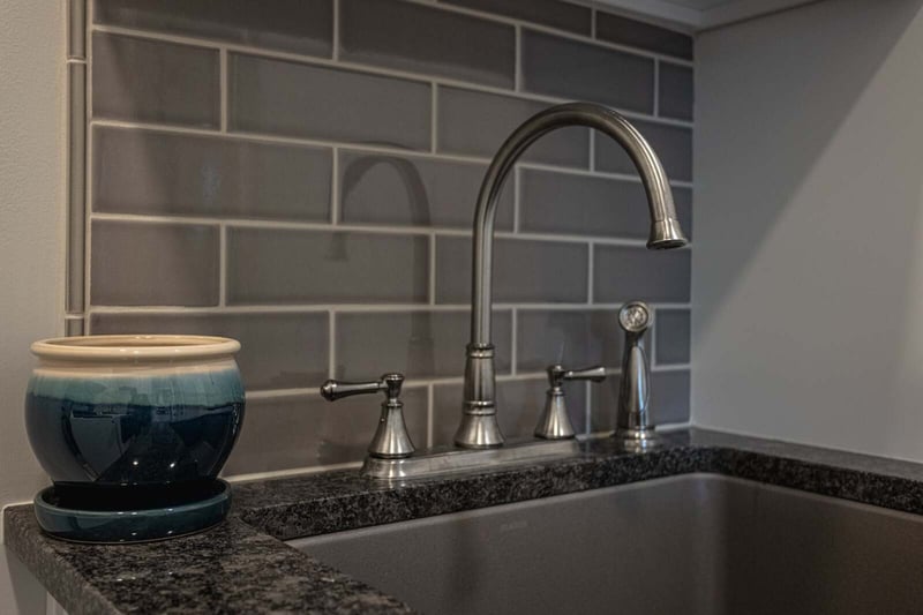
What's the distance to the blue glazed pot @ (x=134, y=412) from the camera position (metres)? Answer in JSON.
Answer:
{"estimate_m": 1.05}
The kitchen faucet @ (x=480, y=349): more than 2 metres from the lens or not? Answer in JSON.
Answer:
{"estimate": false}
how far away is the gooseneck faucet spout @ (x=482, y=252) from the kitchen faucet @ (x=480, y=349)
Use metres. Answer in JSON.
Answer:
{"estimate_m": 0.09}
